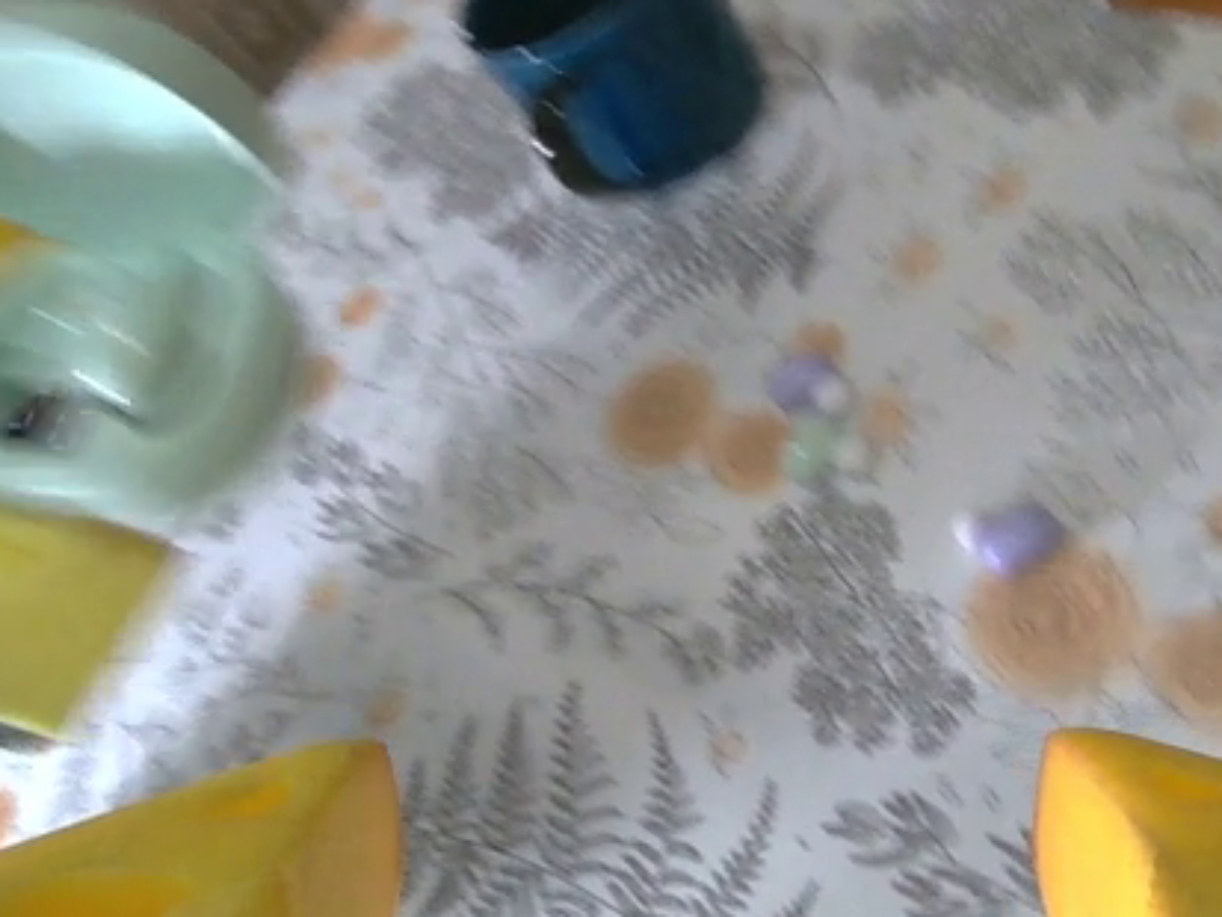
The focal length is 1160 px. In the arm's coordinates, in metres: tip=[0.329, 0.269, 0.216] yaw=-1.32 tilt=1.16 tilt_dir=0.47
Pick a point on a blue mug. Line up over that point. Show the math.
Blue mug: pixel (640, 1)
Where the gripper would land: below the image
Gap right in the image ≈ -0.073 m
Gap up in the image ≈ 0.292 m
Image right, in the arm's axes = (cos(yaw), sin(yaw)) = (cos(-1.32), sin(-1.32)) = (0.248, -0.969)
Image up, in the arm's axes = (-sin(yaw), cos(yaw)) = (0.969, 0.248)
Move = gap right · image right + gap up · image up = -0.073 · (0.248, -0.969) + 0.292 · (0.969, 0.248) = (0.265, 0.143) m
Goal = tip + move = (0.329, 0.269) + (0.265, 0.143) = (0.594, 0.412) m
Distance to move = √(0.265² + 0.143²) = 0.301 m
Lined up before the move (within 0.02 m)? 0.301 ≥ 0.02, so no
